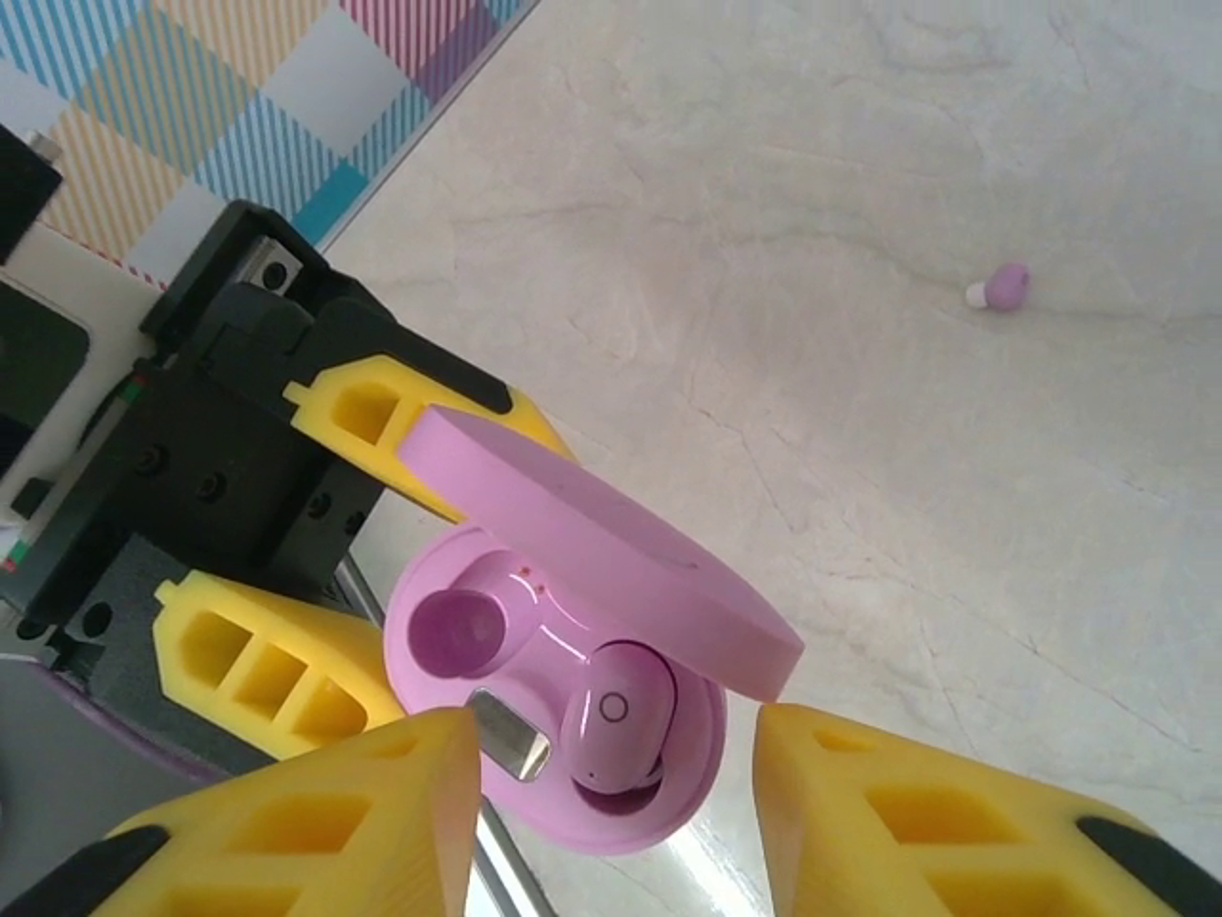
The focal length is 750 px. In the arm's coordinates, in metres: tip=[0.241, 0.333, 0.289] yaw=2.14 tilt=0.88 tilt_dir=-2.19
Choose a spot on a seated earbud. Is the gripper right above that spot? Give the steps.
Seated earbud: pixel (619, 715)
Spot straight below the gripper: (654, 741)
Offset right in the image ≈ -0.004 m
Offset up in the image ≈ 0.004 m
Image right, in the arm's axes = (cos(yaw), sin(yaw)) = (cos(2.14), sin(2.14)) = (-0.539, 0.842)
Image up, in the arm's axes = (-sin(yaw), cos(yaw)) = (-0.842, -0.539)
Move = offset right · image right + offset up · image up = -0.004 · (-0.539, 0.842) + 0.004 · (-0.842, -0.539) = (-0.001, -0.006) m
Target = tip + move = (0.241, 0.333) + (-0.001, -0.006) = (0.240, 0.327) m
Distance to move = √((-0.001)² + (-0.006)²) = 0.006 m
Lined up (within 0.02 m)? 0.006 < 0.02, so yes
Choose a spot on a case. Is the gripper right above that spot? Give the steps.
Case: pixel (573, 553)
Spot straight below the gripper: (654, 741)
Offset right in the image ≈ 0.004 m
Offset up in the image ≈ 0.020 m
Image right, in the arm's axes = (cos(yaw), sin(yaw)) = (cos(2.14), sin(2.14)) = (-0.539, 0.842)
Image up, in the arm's axes = (-sin(yaw), cos(yaw)) = (-0.842, -0.539)
Move = offset right · image right + offset up · image up = 0.004 · (-0.539, 0.842) + 0.020 · (-0.842, -0.539) = (-0.019, -0.007) m
Target = tip + move = (0.241, 0.333) + (-0.019, -0.007) = (0.222, 0.326) m
Distance to move = √((-0.019)² + (-0.007)²) = 0.02025 m
Lined up (within 0.02 m)? 0.02025 ≥ 0.02, so no
